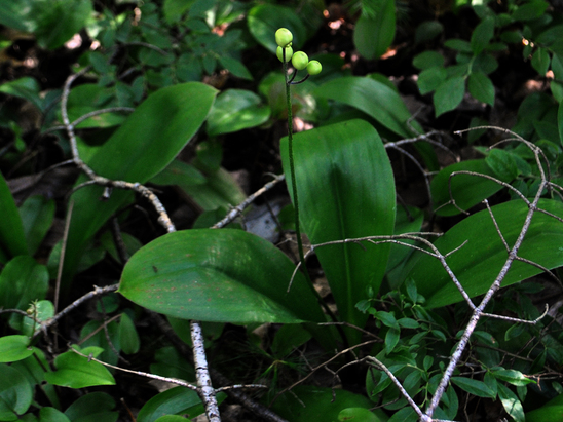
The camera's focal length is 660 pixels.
How wide is the glossy leaf at pixel x=219, y=280, for grasping purposes in centimetres? Digits only.
7.2
What's the z-distance of the broad green leaf at pixel x=343, y=206 from the camera in centimetres? Digits only.
55.1
Find the true width of the broad green leaf at pixel x=343, y=206. (Unit: centimetres) Digits only.
8.0
